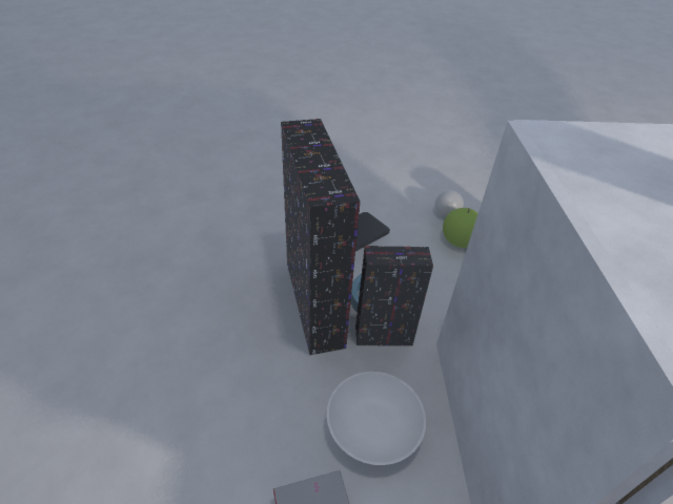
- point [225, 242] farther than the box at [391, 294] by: 24 cm
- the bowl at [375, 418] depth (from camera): 61 cm
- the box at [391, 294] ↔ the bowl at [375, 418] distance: 17 cm
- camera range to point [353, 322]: 73 cm
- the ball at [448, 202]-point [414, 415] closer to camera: point [414, 415]
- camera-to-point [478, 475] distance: 52 cm
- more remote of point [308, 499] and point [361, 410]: point [361, 410]
